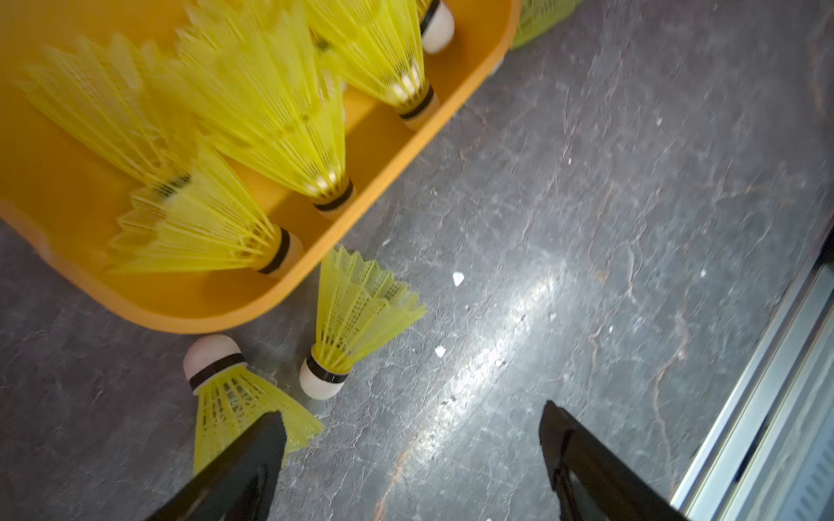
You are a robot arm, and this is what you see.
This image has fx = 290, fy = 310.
On the wrist cam picture, the orange storage box at (65, 192) is away from where the fingers aim, vertically, by 2 in up.
Along the tool axis, the orange storage box at (65, 192) sits beyond the tool tip by 3 in.
Distance from the fingertips to the yellow-green shuttlecock at (236, 395): 4 in.
The arm's lateral step to align the jaws with the orange storage box at (65, 192) is 6 in to the left.
